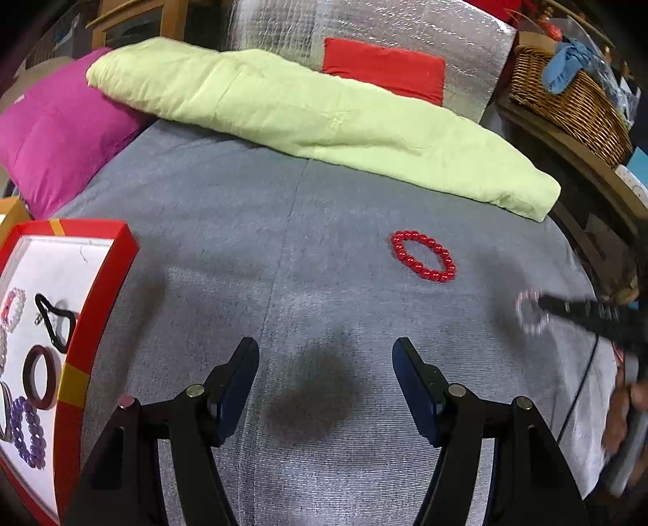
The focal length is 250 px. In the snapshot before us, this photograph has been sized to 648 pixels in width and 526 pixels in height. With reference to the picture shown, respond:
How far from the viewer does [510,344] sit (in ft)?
0.56

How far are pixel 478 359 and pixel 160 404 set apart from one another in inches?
7.99

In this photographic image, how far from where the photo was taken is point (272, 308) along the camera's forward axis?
0.16 metres

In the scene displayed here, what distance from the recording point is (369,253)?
0.686ft

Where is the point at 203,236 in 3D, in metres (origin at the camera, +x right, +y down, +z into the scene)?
(-0.102, -0.035, 0.190)

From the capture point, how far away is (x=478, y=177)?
12.34 inches

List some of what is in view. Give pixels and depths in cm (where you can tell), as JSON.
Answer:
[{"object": "red glossy round-bead bracelet", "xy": [423, 256]}, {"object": "grey fabric bed cover", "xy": [251, 243], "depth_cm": 19.5}]

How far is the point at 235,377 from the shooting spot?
0.266 feet

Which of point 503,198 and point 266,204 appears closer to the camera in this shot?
point 266,204

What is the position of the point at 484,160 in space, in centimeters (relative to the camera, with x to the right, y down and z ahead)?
(26.9, -19.6, 31.6)

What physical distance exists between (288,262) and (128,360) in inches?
5.42

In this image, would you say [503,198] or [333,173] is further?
[503,198]

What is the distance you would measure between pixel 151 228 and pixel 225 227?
7.4cm

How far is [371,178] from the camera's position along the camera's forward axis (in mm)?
300

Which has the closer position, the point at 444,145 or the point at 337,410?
the point at 337,410

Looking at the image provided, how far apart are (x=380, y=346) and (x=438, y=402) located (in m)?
0.09

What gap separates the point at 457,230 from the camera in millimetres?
262

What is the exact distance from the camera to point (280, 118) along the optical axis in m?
0.26
